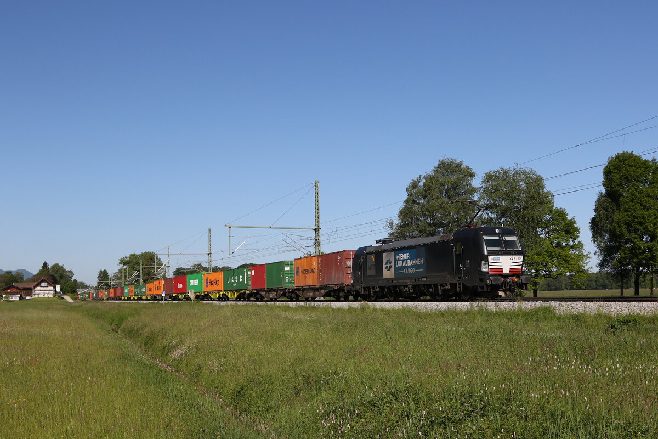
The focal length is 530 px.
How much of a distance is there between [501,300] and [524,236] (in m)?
34.8

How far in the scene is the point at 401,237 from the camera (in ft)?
211

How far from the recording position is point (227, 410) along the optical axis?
11.8m

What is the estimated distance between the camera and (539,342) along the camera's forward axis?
12.0m

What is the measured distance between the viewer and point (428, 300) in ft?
92.4

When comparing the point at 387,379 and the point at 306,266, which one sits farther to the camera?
the point at 306,266

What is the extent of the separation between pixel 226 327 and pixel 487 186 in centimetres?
4278

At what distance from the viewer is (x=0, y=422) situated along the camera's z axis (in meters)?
9.53

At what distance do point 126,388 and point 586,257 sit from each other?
6137cm

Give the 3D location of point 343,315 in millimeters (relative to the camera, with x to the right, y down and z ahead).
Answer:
(637, 4197, 23125)

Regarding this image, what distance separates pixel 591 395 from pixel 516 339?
16.5 feet

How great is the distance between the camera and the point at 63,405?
10531 millimetres

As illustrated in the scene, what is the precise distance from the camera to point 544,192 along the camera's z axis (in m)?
56.7

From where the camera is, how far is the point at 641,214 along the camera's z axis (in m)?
49.7

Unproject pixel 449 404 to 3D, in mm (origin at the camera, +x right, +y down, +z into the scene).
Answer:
(1855, 2843, 8125)

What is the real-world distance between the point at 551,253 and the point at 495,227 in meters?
38.5

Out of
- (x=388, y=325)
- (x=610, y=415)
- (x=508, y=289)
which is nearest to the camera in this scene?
(x=610, y=415)

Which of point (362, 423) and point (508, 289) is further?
point (508, 289)

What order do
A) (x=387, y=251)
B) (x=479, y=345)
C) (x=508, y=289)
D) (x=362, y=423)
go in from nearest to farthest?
(x=362, y=423)
(x=479, y=345)
(x=508, y=289)
(x=387, y=251)

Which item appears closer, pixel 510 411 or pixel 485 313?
pixel 510 411

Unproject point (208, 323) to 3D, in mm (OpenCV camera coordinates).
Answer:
(-5647, 4853, 24625)

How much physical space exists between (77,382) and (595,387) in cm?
1144

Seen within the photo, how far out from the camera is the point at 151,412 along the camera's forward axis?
1015 centimetres
